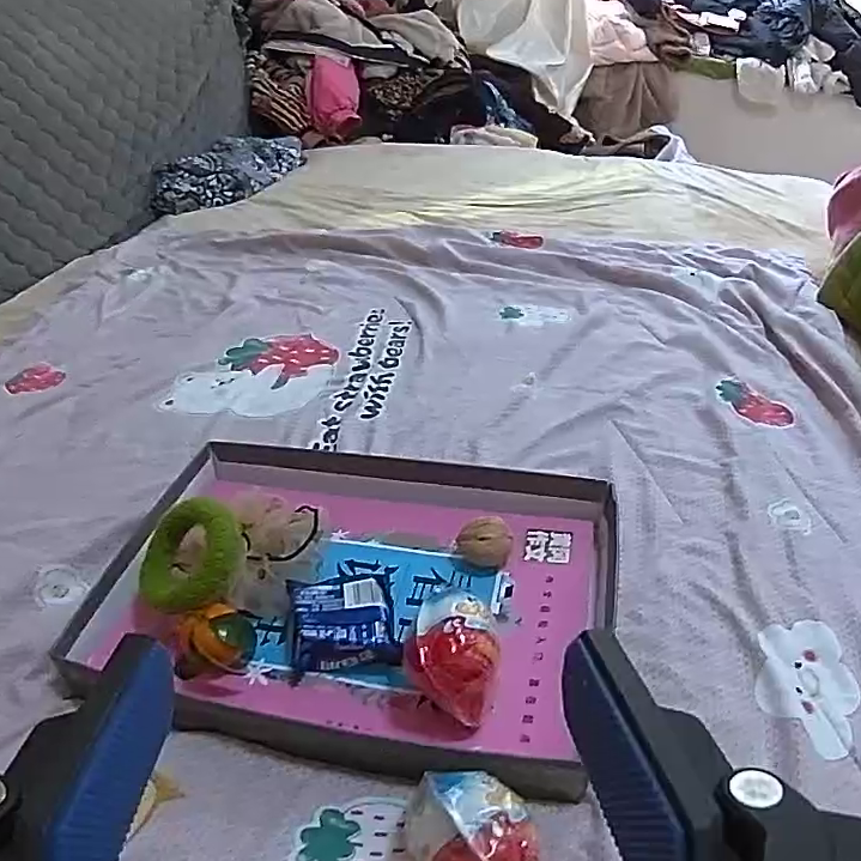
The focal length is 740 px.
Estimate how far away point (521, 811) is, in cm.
27.2
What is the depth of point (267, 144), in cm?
156.4
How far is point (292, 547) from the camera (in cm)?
44.2
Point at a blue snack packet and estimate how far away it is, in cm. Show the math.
Pixel: (343, 618)
Edge pixels: (293, 632), (392, 622)
Apparent size = sqrt((392 - 293)**2 + (632 - 622)**2) = 100 px
Actual size ~ 5.4 cm
Distance from the camera = focal length * actual size / apparent size = 740 * 5.4 / 100 = 40.0 cm
